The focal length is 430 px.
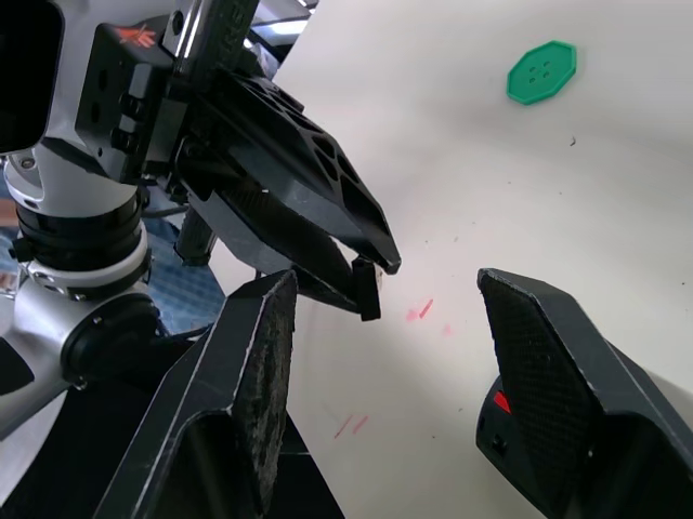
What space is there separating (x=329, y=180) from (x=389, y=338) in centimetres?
20.5

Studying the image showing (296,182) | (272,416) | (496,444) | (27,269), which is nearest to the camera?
(272,416)

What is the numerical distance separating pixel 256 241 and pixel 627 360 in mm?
86

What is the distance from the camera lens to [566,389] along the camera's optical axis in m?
0.063

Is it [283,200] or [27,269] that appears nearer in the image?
[283,200]

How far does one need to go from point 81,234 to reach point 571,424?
24.4cm

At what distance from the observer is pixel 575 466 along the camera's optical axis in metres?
0.062

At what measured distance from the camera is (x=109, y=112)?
0.387ft

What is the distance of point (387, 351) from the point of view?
0.931ft

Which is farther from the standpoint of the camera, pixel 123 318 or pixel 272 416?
pixel 123 318

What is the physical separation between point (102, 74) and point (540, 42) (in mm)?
281

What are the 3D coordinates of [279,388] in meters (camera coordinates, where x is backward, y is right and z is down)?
(-0.076, -0.012, 0.024)

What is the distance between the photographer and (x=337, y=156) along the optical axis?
11.1 centimetres

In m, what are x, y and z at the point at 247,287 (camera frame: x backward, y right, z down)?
(-0.083, -0.019, 0.006)

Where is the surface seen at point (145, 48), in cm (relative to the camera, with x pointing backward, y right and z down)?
(-11.1, -5.3, -5.6)

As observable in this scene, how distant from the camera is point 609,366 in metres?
0.061

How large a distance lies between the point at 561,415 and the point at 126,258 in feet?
0.832

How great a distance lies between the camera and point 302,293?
0.110 metres

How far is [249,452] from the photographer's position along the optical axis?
0.062 metres

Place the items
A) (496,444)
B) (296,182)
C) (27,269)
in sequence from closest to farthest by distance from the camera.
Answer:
(296,182) → (496,444) → (27,269)

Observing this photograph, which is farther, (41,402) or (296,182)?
(41,402)

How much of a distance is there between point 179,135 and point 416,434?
20.7 cm

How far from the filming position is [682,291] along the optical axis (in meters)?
0.180
